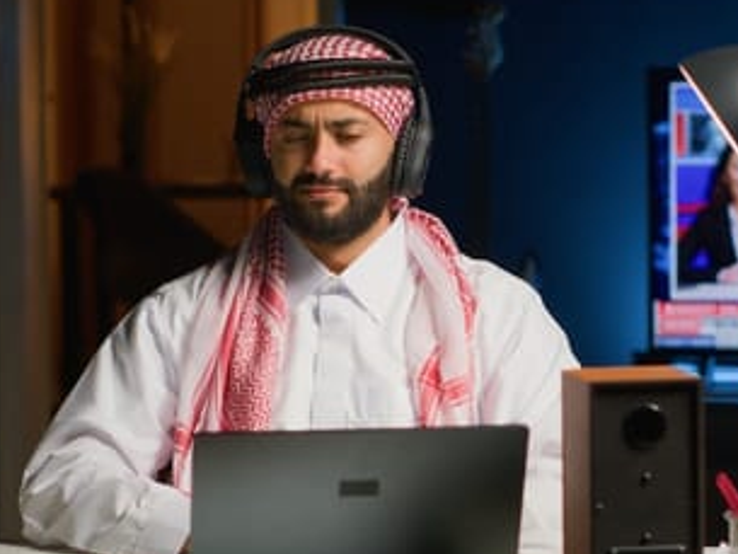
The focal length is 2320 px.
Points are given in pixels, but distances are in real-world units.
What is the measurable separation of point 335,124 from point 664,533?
1095mm

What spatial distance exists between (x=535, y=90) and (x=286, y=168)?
334 centimetres

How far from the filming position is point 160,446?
3.32 m

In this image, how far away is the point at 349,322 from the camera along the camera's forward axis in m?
3.43

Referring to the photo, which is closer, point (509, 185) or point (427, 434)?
point (427, 434)

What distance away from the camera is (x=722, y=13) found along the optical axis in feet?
21.6

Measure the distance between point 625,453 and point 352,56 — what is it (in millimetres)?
1093

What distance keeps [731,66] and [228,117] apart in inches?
230

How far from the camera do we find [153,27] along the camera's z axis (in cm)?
794

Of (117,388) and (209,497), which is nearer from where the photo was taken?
(209,497)

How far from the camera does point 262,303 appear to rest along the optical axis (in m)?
3.40

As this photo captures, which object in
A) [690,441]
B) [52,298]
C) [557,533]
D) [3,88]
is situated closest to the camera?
[690,441]

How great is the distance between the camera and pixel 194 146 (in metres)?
8.33

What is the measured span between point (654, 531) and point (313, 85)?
43.4 inches

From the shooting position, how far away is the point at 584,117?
662 centimetres

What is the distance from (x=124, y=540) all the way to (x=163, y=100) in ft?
17.9

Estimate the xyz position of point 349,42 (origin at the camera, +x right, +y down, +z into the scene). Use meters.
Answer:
(-0.03, -0.34, 3.37)

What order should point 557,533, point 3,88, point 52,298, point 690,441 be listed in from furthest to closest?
point 52,298
point 3,88
point 557,533
point 690,441

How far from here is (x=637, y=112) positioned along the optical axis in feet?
21.8

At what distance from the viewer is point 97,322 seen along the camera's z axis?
7.51 metres

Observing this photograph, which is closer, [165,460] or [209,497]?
[209,497]

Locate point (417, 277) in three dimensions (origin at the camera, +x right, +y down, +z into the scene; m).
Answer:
(0.07, 0.00, 3.48)

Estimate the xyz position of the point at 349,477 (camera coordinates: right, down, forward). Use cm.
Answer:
(-2, 21, 247)
